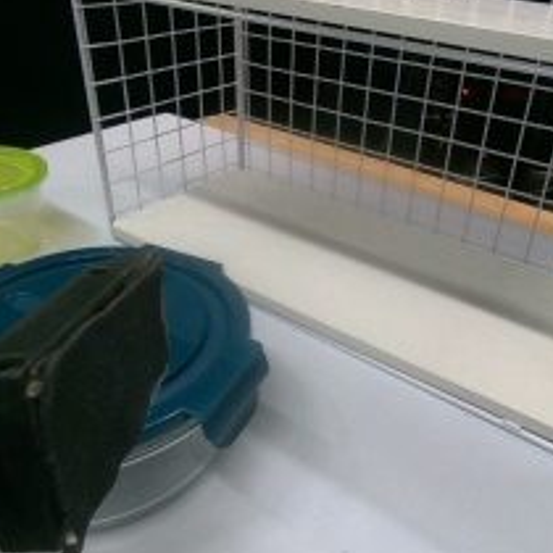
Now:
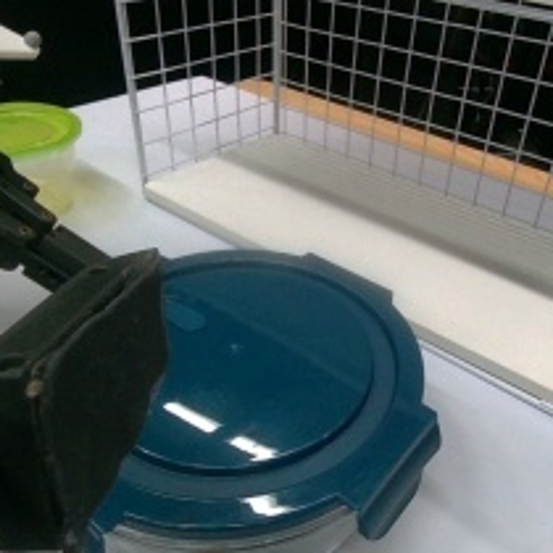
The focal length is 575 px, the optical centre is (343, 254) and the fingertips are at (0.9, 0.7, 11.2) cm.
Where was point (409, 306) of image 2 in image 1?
[372, 332]
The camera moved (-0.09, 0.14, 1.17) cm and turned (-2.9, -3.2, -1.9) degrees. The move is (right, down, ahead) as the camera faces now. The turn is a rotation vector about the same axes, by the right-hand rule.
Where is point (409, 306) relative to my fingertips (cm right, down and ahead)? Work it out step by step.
Same point in image 1: (372, 332)
Lens distortion: small
With the camera's turn undone = (372, 332) rotated by (2.9, 3.2, 1.9) degrees = (402, 304)
Disparity in x = 402 − 409 = -7 px, too small to triangulate
Depth ≈ 34.2 cm
Right of the camera = (x − centre x) × depth ÷ focal length = (409 − 343) × 34.2 ÷ 575 = 3.9 cm
Down from the camera = (y − centre y) × depth ÷ focal length = (306 − 254) × 34.2 ÷ 575 = 3.1 cm
Offset = (right, down, depth) − fingertips = (3.9, 3.1, 34.2) − (0.9, 0.7, 11.2) = (3.0, 2.4, 23.0) cm
Between the fingers? no
